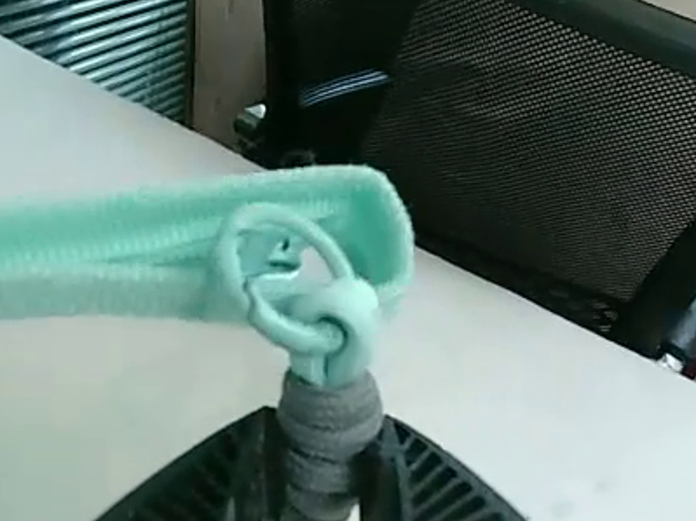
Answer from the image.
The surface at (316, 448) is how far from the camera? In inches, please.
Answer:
Roughly 4.8 in.
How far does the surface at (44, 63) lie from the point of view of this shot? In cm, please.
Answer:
The surface at (44, 63) sits about 55.8 cm away.
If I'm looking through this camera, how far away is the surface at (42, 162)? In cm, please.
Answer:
It's roughly 47.2 cm from the lens.
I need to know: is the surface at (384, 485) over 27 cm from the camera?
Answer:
No.
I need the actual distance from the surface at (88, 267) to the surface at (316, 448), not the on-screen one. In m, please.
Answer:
It's about 0.047 m.
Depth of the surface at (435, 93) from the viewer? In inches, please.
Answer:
The depth is 26.2 in.
